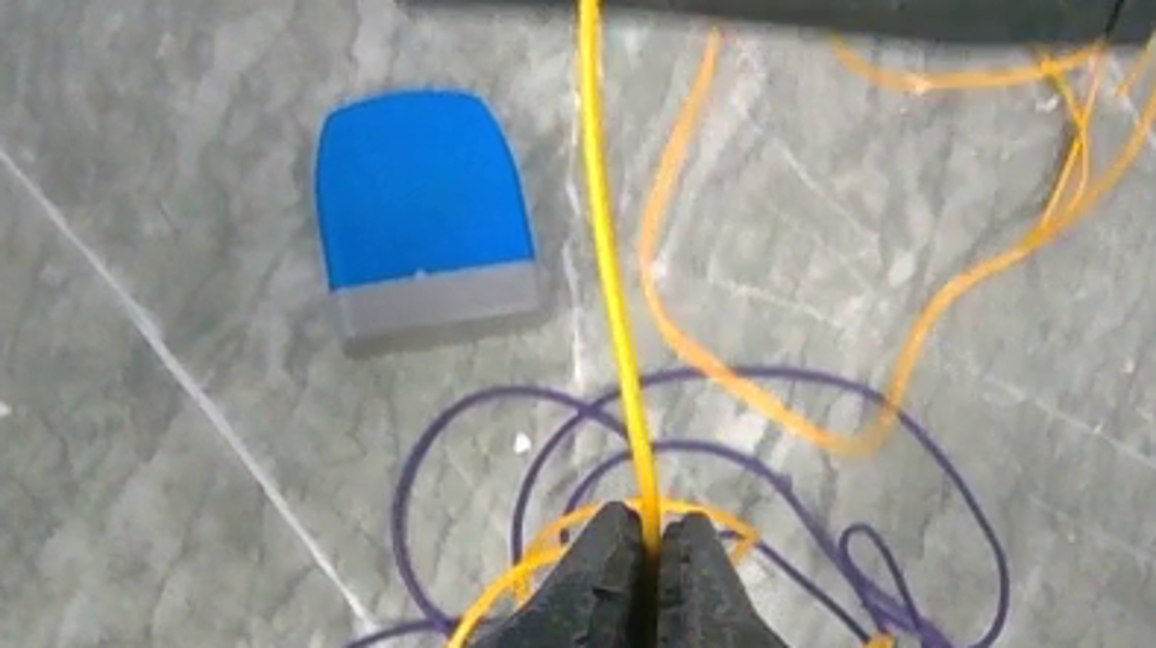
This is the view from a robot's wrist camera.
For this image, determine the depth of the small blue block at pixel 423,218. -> Approx. 26.4 cm
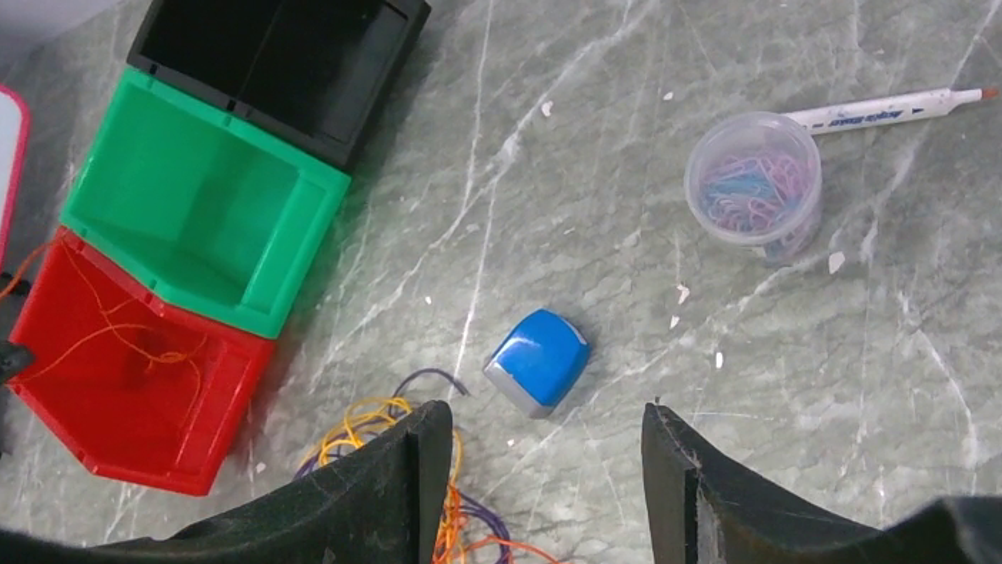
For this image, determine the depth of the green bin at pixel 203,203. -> Approx. 49.4 cm
